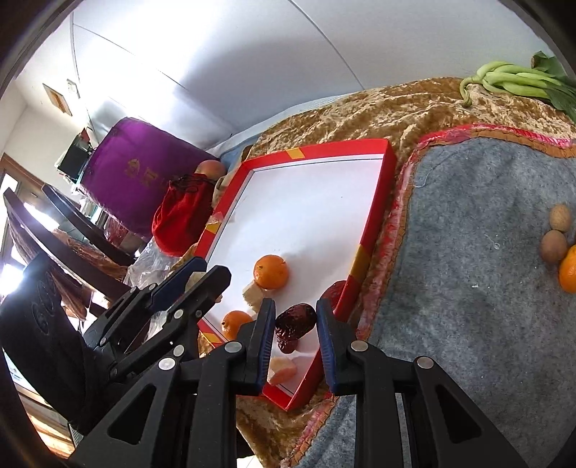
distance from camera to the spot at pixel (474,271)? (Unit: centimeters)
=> 12 centimeters
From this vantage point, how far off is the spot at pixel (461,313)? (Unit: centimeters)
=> 11 centimeters
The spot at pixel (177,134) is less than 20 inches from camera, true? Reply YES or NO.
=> NO
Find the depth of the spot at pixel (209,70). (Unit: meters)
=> 0.34 meters
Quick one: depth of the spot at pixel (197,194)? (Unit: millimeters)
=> 376 millimeters
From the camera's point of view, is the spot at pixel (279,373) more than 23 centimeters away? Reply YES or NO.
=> NO
